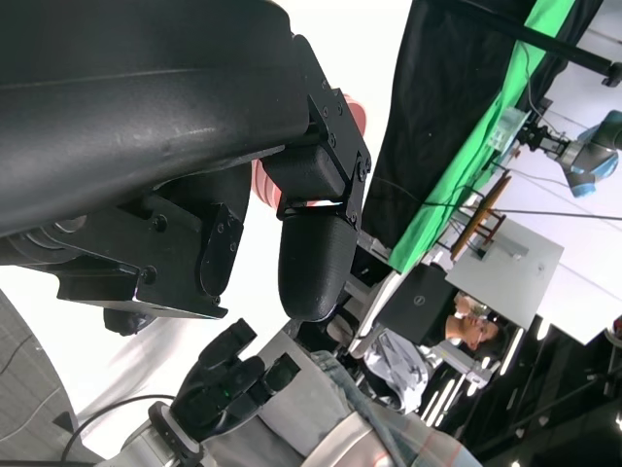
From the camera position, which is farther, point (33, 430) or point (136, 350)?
point (33, 430)

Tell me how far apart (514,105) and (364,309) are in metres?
0.879

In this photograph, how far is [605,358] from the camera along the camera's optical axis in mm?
3065

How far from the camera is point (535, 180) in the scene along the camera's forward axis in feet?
6.490

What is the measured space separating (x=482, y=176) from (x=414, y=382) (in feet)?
4.493

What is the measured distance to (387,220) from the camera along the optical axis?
118.7 centimetres

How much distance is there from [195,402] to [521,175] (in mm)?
2061

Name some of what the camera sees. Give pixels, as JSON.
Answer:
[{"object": "person", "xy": [466, 322]}]

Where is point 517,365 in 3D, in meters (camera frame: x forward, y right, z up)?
(3.780, 1.988, -1.303)

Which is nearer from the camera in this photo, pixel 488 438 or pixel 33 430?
pixel 33 430

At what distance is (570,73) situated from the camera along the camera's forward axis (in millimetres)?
1666

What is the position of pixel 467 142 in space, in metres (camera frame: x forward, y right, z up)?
(0.913, 0.360, 0.217)

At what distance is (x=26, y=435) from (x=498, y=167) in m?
1.839

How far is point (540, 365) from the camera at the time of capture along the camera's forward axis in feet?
11.886

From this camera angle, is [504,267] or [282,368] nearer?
[282,368]

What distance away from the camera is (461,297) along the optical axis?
1555mm

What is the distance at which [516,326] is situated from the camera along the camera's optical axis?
1.529m

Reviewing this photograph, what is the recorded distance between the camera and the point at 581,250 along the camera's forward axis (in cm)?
202.2
